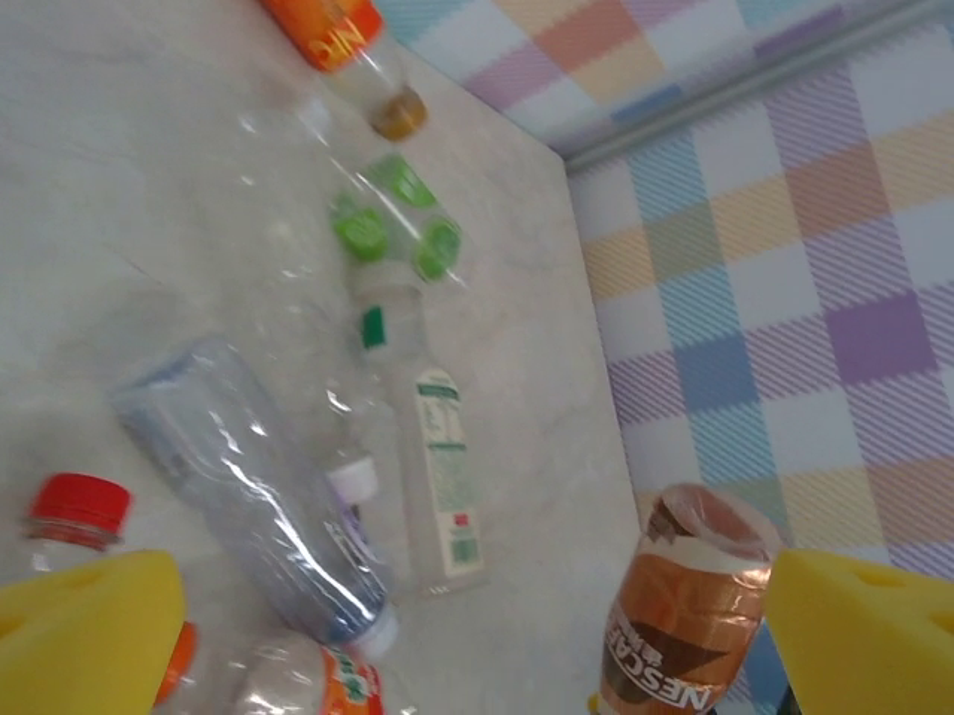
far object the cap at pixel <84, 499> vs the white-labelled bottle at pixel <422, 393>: white-labelled bottle
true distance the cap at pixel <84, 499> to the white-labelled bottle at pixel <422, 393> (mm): 176
